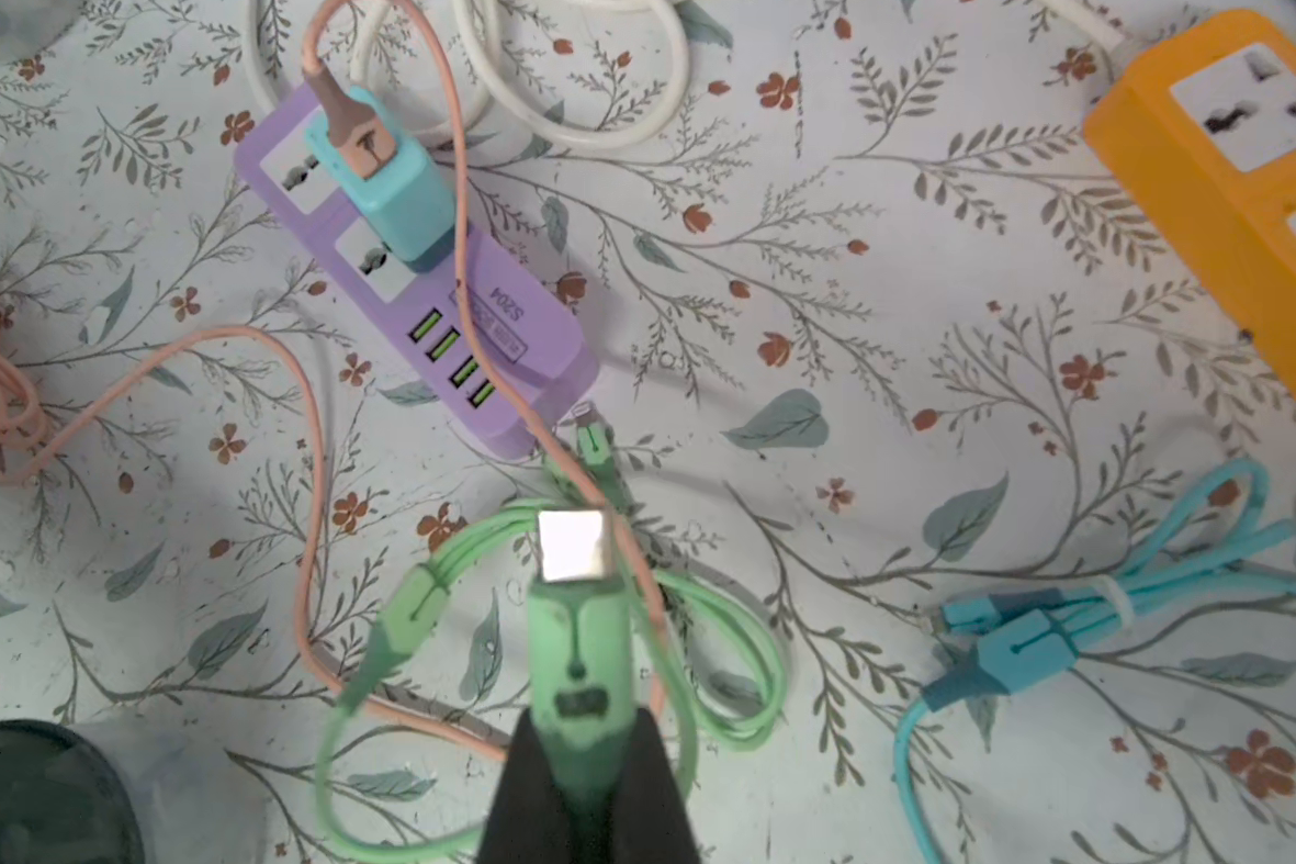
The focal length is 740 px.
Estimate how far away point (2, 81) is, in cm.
36.6
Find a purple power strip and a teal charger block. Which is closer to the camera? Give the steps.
Purple power strip: at (409, 300), depth ≈ 25.4 cm
Teal charger block: at (402, 199), depth ≈ 21.9 cm
Comparison: 21.9 < 25.4
Closer to the camera: teal charger block
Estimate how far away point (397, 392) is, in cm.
27.7
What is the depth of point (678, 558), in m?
0.242
